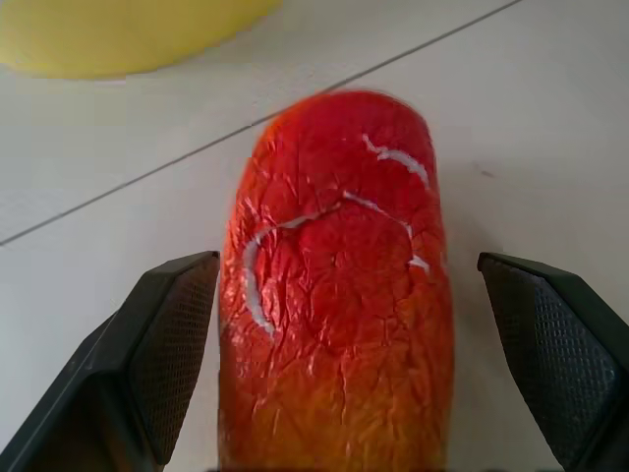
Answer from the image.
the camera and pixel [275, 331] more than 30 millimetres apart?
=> Yep
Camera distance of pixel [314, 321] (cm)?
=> I'd say 6.9 centimetres.
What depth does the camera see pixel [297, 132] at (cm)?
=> About 8.6 centimetres.
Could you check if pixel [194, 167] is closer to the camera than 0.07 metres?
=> Nope
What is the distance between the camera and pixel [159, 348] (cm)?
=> I'd say 6.6 centimetres.
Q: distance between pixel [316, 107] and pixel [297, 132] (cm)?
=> It's about 0.8 centimetres.
